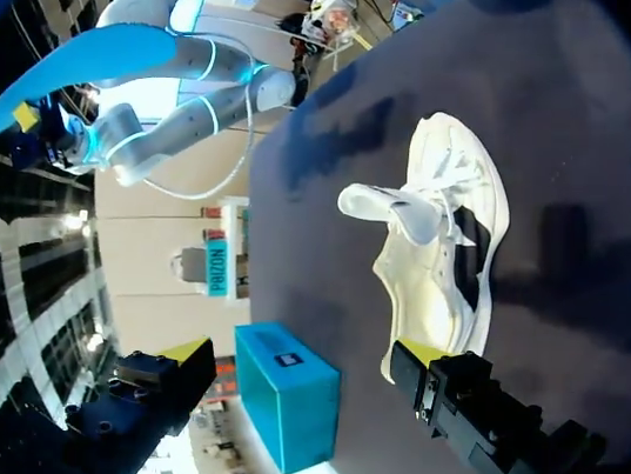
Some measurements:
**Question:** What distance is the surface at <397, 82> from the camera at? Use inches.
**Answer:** Estimated at 13.0 inches.

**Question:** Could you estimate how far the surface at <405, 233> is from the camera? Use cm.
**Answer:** Looks like 15.1 centimetres.

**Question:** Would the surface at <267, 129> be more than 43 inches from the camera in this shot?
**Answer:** Yep.

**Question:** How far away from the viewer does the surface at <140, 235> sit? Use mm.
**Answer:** Close to 1816 millimetres.

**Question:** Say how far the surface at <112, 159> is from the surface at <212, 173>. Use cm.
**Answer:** Around 175.1 centimetres, point to point.

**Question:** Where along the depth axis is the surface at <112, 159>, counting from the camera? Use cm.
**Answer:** I'd estimate 35.1 centimetres.

